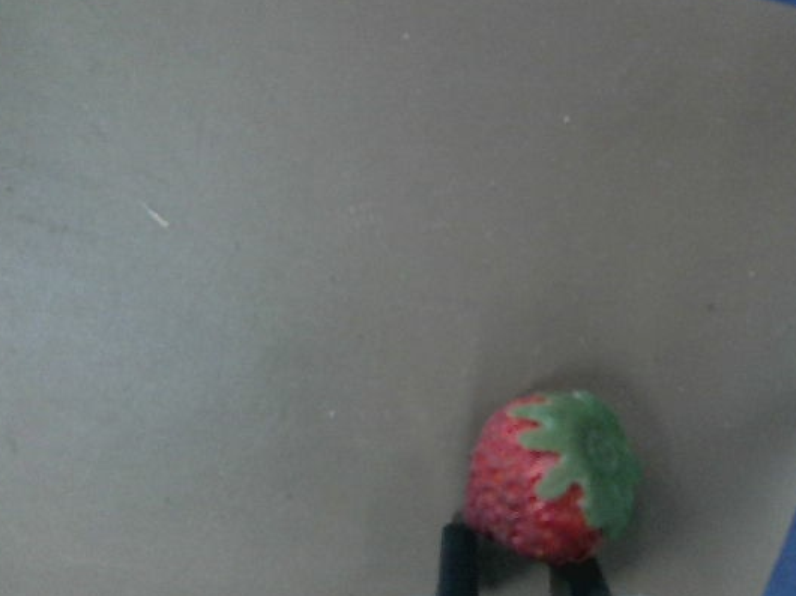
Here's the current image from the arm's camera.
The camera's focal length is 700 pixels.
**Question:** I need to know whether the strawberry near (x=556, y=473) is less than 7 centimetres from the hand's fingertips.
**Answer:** Yes

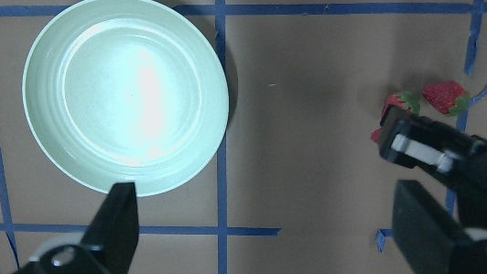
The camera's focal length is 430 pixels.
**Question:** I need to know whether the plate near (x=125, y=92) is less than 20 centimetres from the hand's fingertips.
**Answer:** No

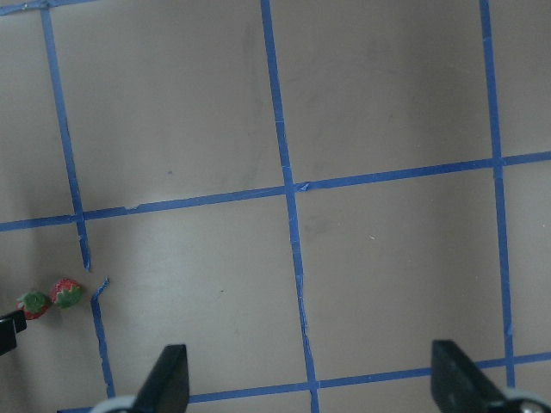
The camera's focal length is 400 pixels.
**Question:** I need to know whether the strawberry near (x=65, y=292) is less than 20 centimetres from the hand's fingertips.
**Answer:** No

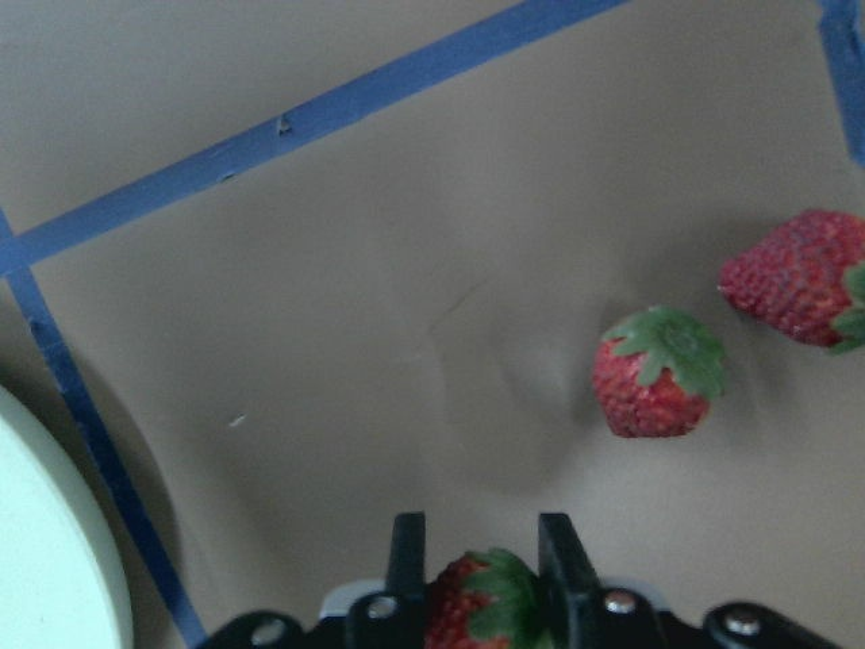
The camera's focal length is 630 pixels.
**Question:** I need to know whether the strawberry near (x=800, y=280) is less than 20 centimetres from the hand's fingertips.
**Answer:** Yes

